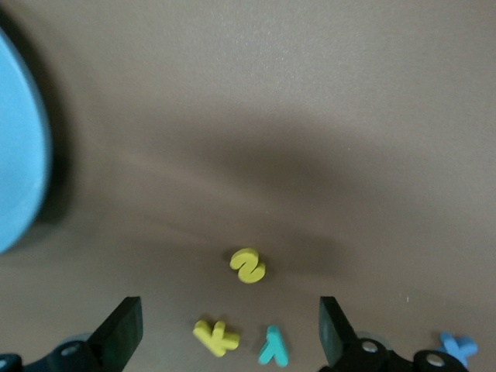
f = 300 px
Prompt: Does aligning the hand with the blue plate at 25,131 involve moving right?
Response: no

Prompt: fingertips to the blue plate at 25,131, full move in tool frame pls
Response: left 132 mm / up 97 mm / forward 32 mm

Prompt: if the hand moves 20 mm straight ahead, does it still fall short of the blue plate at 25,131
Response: yes

